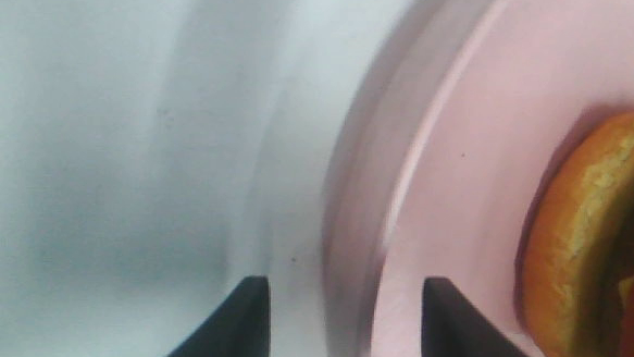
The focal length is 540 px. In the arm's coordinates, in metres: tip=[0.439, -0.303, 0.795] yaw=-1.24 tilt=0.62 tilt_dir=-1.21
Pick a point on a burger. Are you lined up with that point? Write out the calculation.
Burger: pixel (608, 261)
Where the gripper would land if lowered vertically: (275, 255)
Error right in the image ≈ 0.103 m
Error up in the image ≈ -0.017 m
Image right, in the arm's axes = (cos(yaw), sin(yaw)) = (cos(-1.24), sin(-1.24)) = (0.325, -0.946)
Image up, in the arm's axes = (-sin(yaw), cos(yaw)) = (0.946, 0.325)
Move = error right × image right + error up × image up = 0.103 × (0.325, -0.946) + (-0.017) × (0.946, 0.325) = (0.017, -0.103) m
Goal = tip + move = (0.439, -0.303) + (0.017, -0.103) = (0.456, -0.406) m
Length of the move = √(0.017² + (-0.103)²) = 0.104 m
Lined up (within 0.02 m)? 0.104 ≥ 0.02, so no
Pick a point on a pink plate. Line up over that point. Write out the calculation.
Pink plate: pixel (480, 152)
Where the gripper would land if lowered vertically: (275, 255)
Error right in the image ≈ 0.071 m
Error up in the image ≈ 0.018 m
Image right, in the arm's axes = (cos(yaw), sin(yaw)) = (cos(-1.24), sin(-1.24)) = (0.325, -0.946)
Image up, in the arm's axes = (-sin(yaw), cos(yaw)) = (0.946, 0.325)
Move = error right × image right + error up × image up = 0.071 × (0.325, -0.946) + 0.018 × (0.946, 0.325) = (0.040, -0.061) m
Goal = tip + move = (0.439, -0.303) + (0.040, -0.061) = (0.479, -0.364) m
Length of the move = √(0.040² + (-0.061)²) = 0.073 m
Lined up before the move (within 0.02 m)? 0.073 ≥ 0.02, so no
